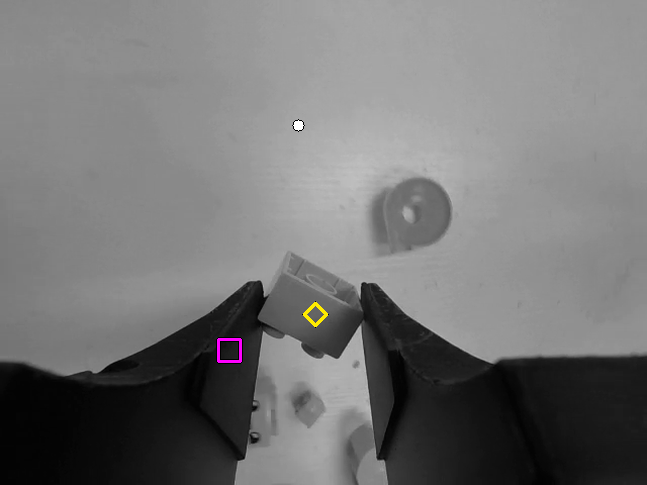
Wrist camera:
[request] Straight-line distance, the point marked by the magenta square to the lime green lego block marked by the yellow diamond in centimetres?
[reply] 4.5
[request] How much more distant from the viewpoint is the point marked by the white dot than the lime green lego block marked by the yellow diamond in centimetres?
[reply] 13.2
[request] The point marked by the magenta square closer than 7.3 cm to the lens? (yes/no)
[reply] no
